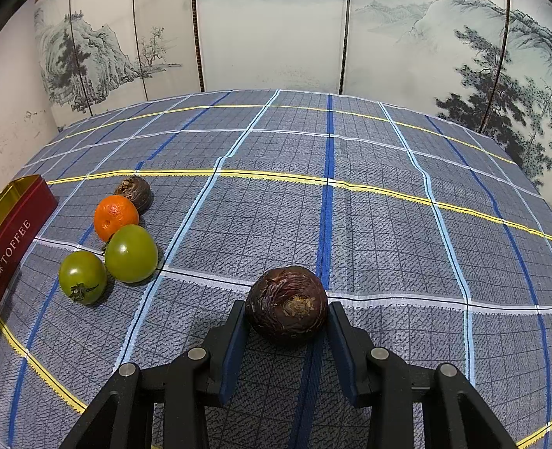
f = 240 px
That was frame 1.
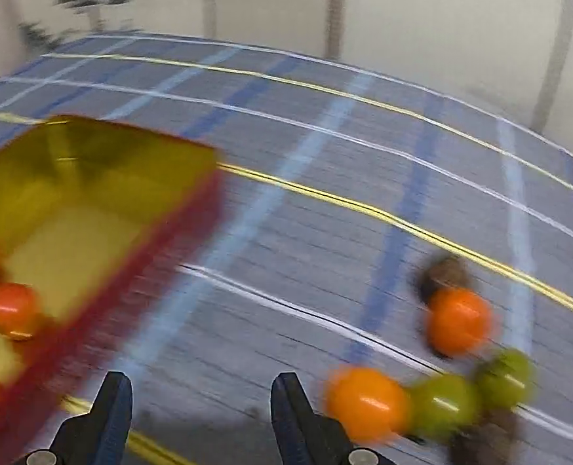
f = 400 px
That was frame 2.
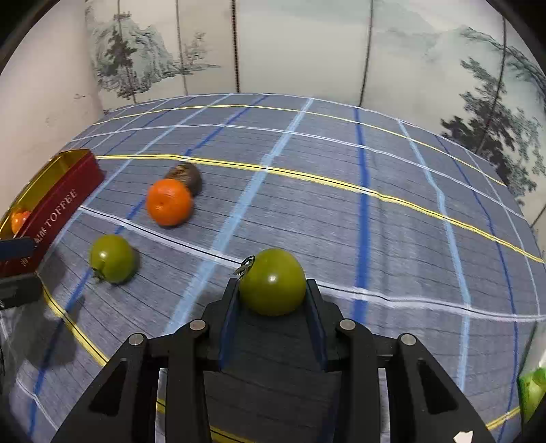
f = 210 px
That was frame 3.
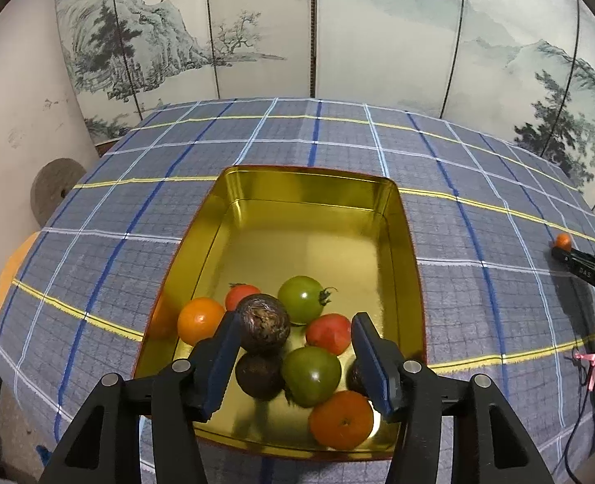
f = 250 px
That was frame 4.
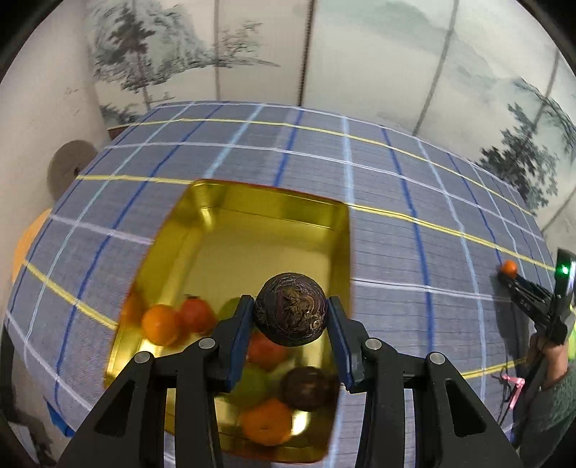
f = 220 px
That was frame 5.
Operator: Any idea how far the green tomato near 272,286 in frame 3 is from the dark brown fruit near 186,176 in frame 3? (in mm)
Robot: About 130 millimetres apart.
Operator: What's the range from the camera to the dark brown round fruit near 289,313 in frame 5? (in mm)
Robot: It's 99 millimetres away.
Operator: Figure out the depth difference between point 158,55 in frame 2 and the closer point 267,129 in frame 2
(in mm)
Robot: 165 millimetres.
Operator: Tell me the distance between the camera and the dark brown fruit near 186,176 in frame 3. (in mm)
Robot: Depth: 171 millimetres.
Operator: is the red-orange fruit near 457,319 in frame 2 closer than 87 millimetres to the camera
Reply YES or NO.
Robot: NO
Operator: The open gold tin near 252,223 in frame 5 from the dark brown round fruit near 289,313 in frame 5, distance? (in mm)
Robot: Close to 169 millimetres.
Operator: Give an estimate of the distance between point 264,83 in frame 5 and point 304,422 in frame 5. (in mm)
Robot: It's about 1032 millimetres.
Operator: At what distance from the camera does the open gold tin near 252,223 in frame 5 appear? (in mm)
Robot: About 252 millimetres from the camera.
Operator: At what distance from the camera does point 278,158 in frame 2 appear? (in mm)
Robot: I'd say 346 millimetres.
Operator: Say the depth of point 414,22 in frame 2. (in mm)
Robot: Maybe 752 millimetres.
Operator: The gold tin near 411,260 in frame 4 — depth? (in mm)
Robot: It's about 174 millimetres away.
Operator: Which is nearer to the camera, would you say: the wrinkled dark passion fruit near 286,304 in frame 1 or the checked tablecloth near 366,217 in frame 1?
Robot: The wrinkled dark passion fruit is closer to the camera.
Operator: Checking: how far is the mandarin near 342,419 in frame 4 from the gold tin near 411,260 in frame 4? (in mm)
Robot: ~120 millimetres
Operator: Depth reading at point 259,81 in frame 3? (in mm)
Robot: I'd say 677 millimetres.
